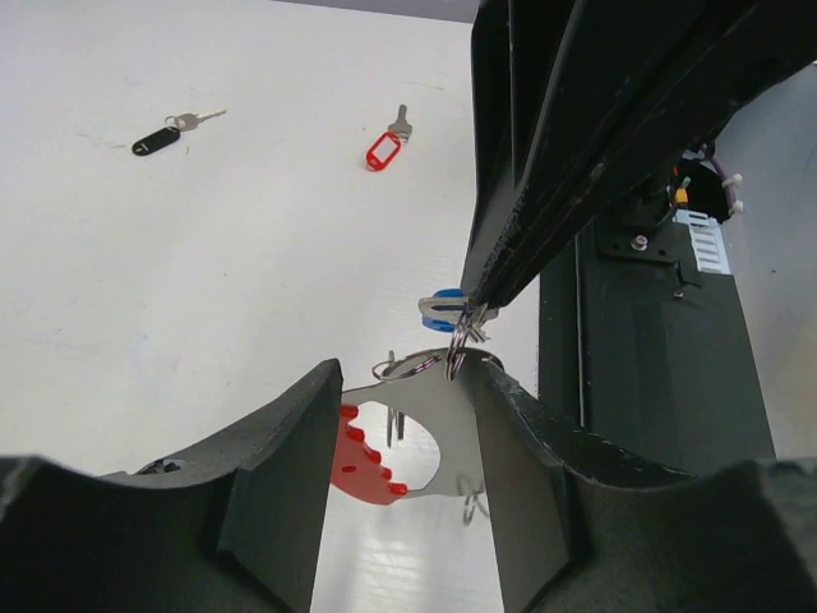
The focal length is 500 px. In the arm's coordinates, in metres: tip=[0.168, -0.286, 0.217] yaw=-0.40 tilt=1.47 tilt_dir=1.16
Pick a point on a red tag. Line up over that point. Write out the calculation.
Red tag: pixel (387, 146)
Where the gripper would land: (396, 514)
Gap right in the image ≈ -0.013 m
Gap up in the image ≈ 0.337 m
Image right, in the arm's axes = (cos(yaw), sin(yaw)) = (cos(-0.40), sin(-0.40)) = (0.921, -0.389)
Image up, in the arm's axes = (-sin(yaw), cos(yaw)) = (0.389, 0.921)
Move = gap right * image right + gap up * image up = -0.013 * (0.921, -0.389) + 0.337 * (0.389, 0.921) = (0.119, 0.315) m
Goal = tip + move = (0.168, -0.286) + (0.119, 0.315) = (0.287, 0.029) m
Length of the move = sqrt(0.119^2 + 0.315^2) = 0.337 m
Lined up before the move (within 0.02 m)? 0.337 >= 0.02, so no
